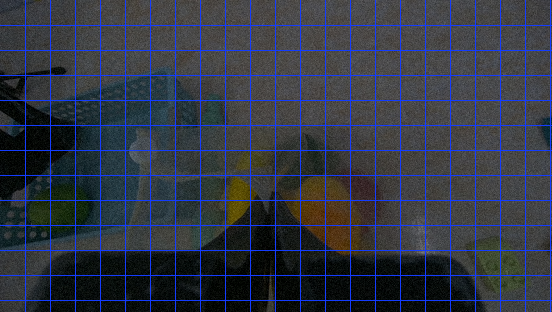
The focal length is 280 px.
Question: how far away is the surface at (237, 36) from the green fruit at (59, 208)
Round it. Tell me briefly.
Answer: Straight line: 38 centimetres.

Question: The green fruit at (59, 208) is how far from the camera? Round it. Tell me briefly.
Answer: I'd estimate 40 centimetres.

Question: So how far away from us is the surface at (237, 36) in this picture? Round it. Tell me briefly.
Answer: Its depth is about 46 centimetres.

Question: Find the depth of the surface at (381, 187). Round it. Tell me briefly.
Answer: About 34 centimetres from the camera.

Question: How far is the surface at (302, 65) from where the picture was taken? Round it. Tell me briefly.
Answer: Somewhere near 42 centimetres.

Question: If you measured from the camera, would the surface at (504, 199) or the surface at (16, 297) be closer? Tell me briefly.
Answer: That would be the surface at (504, 199).

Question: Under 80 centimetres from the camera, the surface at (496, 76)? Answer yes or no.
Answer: Yes.

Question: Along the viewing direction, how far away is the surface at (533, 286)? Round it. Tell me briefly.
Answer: About 28 centimetres.

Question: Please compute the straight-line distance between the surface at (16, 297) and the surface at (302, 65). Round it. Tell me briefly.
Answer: Looks like 58 centimetres.

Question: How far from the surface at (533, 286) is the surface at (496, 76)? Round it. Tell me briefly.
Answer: Close to 24 centimetres.

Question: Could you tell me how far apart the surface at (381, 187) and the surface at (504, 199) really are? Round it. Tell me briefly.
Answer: It's about 13 centimetres.

